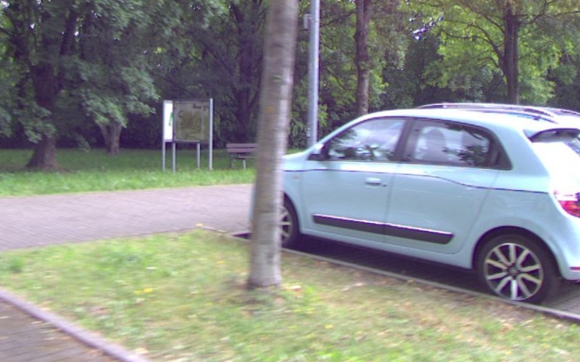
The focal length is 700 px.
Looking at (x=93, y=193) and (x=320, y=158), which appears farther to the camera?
(x=93, y=193)

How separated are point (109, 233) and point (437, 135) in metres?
3.39

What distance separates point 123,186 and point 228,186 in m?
1.83

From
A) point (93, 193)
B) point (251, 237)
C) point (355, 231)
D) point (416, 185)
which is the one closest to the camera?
point (416, 185)

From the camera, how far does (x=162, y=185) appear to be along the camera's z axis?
1206cm

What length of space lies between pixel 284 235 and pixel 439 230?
1717 mm

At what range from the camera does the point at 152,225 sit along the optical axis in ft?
25.9

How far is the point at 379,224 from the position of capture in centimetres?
700

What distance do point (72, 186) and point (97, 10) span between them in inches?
127

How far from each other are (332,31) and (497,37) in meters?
6.14

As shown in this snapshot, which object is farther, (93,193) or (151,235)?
(93,193)

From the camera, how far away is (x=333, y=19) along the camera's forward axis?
27.7 meters

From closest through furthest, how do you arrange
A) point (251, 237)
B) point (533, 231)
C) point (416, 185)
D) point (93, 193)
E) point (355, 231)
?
point (533, 231)
point (416, 185)
point (355, 231)
point (251, 237)
point (93, 193)

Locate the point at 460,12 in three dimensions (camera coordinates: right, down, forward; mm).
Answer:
(6999, -6888, 31388)

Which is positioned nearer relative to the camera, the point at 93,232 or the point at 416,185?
the point at 416,185

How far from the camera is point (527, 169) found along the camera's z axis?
630cm

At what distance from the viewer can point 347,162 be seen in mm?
7244

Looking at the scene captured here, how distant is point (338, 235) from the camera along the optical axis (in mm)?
7344

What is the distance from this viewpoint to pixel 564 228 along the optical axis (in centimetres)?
604

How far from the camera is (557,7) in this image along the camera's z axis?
90.0 feet

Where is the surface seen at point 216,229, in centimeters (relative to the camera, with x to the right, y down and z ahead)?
(-85, 54, 803)

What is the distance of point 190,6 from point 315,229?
9.42 m

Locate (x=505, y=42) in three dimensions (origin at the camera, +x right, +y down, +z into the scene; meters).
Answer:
(8.66, -5.58, 31.12)
